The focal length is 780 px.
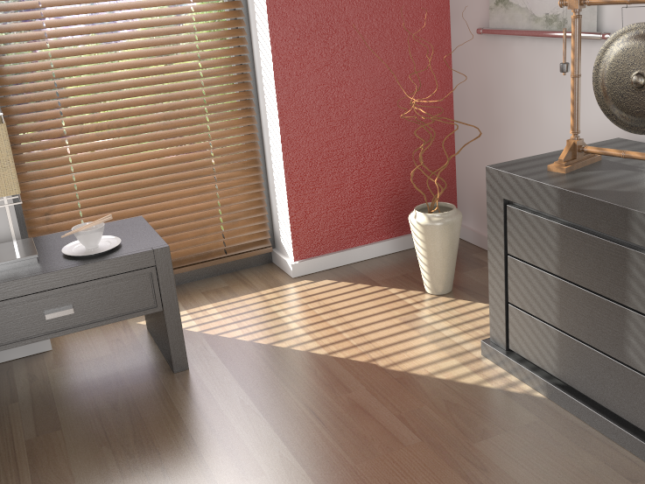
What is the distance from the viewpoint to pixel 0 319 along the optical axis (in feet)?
7.31

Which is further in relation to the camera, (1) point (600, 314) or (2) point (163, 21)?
(2) point (163, 21)

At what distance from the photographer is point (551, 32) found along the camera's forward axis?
8.58 feet

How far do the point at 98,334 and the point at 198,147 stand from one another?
32.2 inches

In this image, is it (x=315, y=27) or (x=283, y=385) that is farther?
(x=315, y=27)

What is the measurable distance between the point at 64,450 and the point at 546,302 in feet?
4.50

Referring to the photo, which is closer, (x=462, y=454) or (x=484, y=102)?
(x=462, y=454)

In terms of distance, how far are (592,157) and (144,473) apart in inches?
57.6

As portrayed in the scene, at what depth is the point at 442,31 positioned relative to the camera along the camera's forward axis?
126 inches

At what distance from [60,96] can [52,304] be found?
2.93ft

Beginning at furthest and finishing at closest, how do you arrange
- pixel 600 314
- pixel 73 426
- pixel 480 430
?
pixel 73 426
pixel 480 430
pixel 600 314

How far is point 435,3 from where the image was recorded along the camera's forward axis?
3139 mm

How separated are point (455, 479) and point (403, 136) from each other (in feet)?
5.61

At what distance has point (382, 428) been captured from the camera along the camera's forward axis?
209 centimetres

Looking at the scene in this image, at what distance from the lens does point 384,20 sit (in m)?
3.07

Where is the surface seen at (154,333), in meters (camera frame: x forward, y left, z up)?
(2.69, 0.58, -0.31)

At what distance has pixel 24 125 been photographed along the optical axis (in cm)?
279

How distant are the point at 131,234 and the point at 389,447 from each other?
3.57 ft

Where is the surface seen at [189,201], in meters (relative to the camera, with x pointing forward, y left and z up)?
(3.12, 0.53, 0.16)

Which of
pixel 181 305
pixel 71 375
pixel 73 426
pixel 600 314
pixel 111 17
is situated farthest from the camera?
pixel 181 305

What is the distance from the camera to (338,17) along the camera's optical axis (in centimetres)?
298

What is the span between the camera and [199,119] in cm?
305

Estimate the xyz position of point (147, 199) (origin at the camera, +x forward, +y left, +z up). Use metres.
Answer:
(3.05, 0.69, 0.17)
